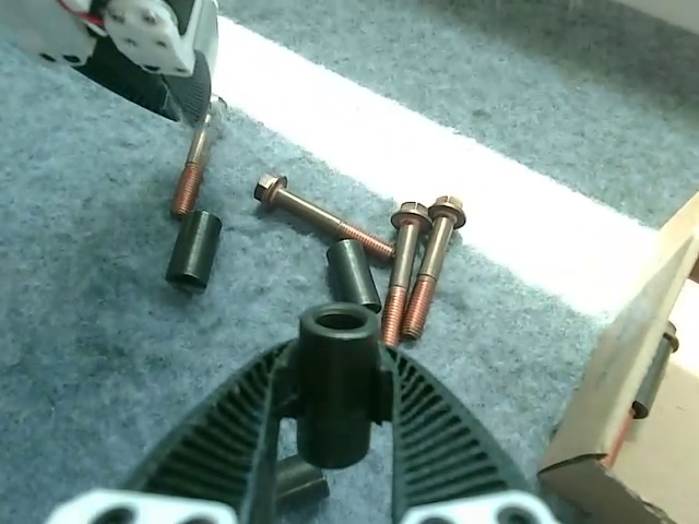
Estimate the real-world distance between the surface at (x=61, y=153) and the surface at (x=453, y=214). Report lengths in centimeters. Format: JSON
=> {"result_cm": 20.4}
Between the surface at (x=376, y=221) and the surface at (x=376, y=61), which is nearer the lens? Format: JSON
=> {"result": "surface at (x=376, y=221)"}
The surface at (x=453, y=214) is it farther from camera than the surface at (x=256, y=86)? Format: JSON
=> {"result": false}
If I'm looking through this camera, how far away is the surface at (x=258, y=54)? Report lengths in centimeters. Format: JSON
=> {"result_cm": 30.9}
If you measured straight from the surface at (x=258, y=54) to the surface at (x=376, y=221) with a ruler, what would you get? Report lengths in centimeters. Format: JSON
=> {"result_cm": 14.3}
